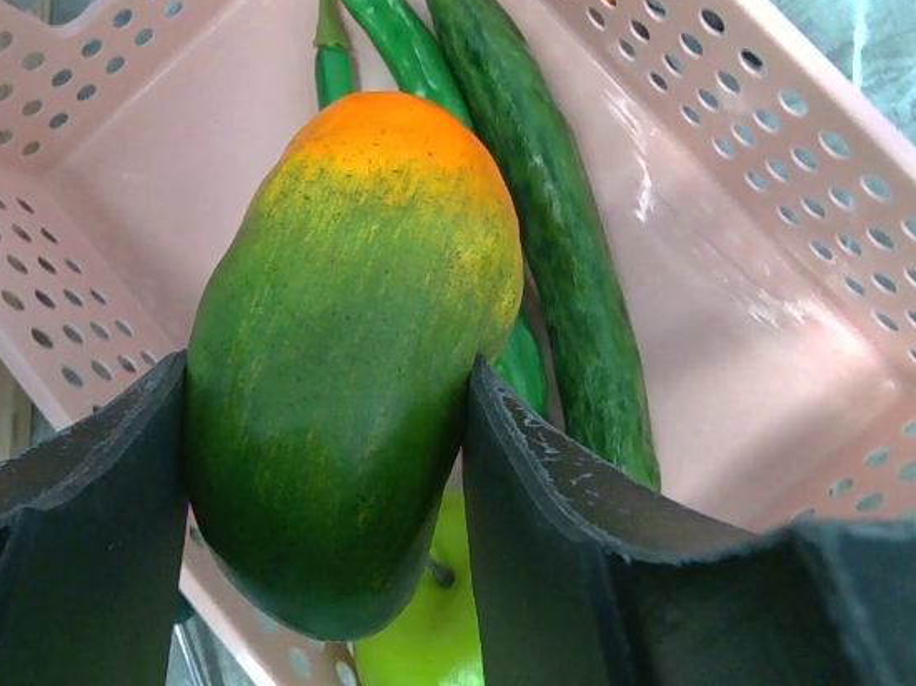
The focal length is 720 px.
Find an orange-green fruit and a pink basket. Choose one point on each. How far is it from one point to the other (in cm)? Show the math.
Orange-green fruit: pixel (362, 295), depth ≈ 12.5 cm
Pink basket: pixel (856, 332), depth ≈ 24.4 cm
Difference in the image plane ≈ 16.9 cm
Depth difference = 24.4 - 12.5 = 11.9 cm
Straight-line distance = √(difference in the image plane² + depth difference²) = √(16.9² + 11.9²) = 20.7 cm
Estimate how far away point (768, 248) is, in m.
0.25
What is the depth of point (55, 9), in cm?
24.6
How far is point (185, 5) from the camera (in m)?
0.26
